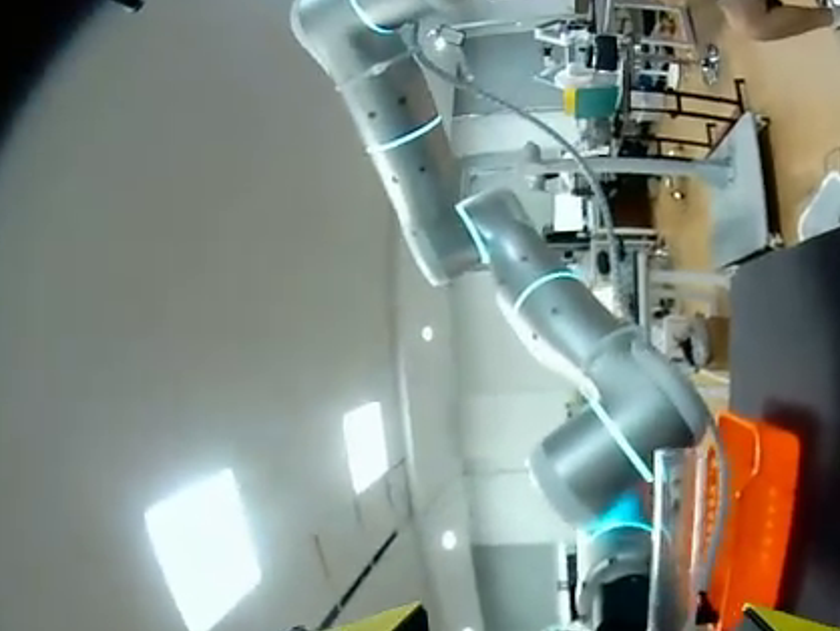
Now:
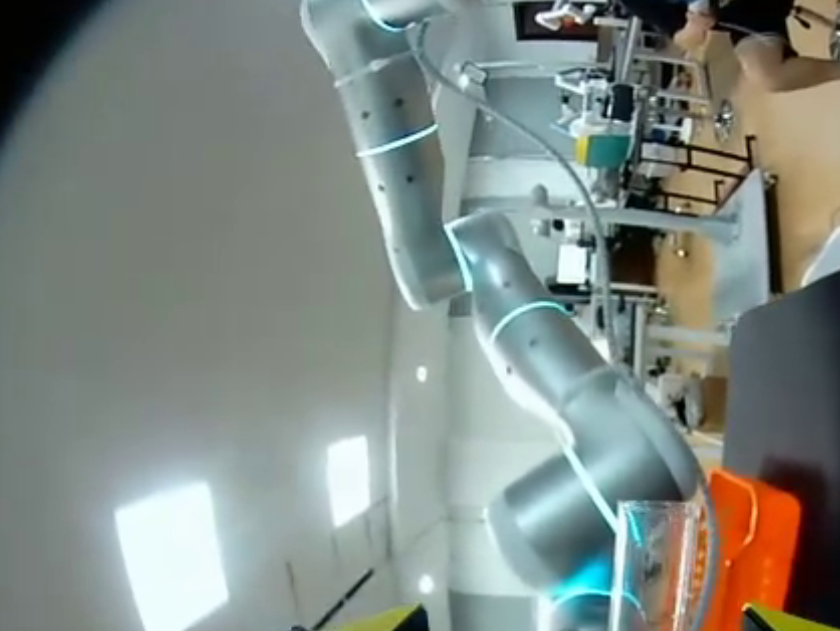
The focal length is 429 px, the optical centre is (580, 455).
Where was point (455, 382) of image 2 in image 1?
[461, 339]
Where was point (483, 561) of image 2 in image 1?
[502, 512]
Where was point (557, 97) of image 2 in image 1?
[538, 50]
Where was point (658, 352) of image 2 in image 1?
[661, 294]
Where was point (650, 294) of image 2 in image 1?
[649, 236]
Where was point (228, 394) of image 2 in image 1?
[240, 380]
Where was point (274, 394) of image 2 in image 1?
[285, 373]
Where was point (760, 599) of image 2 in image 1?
[768, 528]
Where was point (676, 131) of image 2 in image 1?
[663, 76]
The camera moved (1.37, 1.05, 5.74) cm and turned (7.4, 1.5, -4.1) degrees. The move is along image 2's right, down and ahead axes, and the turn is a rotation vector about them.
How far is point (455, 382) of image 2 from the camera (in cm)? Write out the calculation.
Same point in image 1: (461, 339)
Lens distortion: small
With the camera's turn undone = (461, 339) rotated by (-7.4, -1.5, 4.1) degrees = (459, 388)
Parallax in y = 388 - 382 = 6 px, too small to triangulate
Depth by eye ≈ 509.3 cm
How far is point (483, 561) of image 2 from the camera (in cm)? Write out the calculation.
Same point in image 1: (502, 512)
Lens distortion: small
With the camera's turn undone = (502, 512) rotated by (-7.4, -1.5, 4.1) degrees = (482, 564)
Parallax in y = 564 - 561 = 3 px, too small to triangulate
Depth by eye ≈ 538.5 cm
